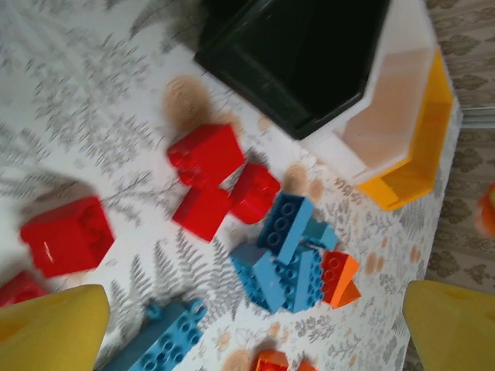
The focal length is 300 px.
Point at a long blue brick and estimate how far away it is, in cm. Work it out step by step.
Position in the image: (281, 235)
Edges: (272, 252), (299, 196)
Size in pixels = √((299 − 272)² + (252 − 196)²) = 62 px
Real size ≈ 5.9 cm
Distance from the camera = focal length × real size / size in pixels = 300 × 5.9 / 62 = 28.5 cm
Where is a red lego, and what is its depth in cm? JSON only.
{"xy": [69, 237], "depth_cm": 15.2}
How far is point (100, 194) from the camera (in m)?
0.185
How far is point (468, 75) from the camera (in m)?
0.667
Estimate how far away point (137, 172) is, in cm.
20.0
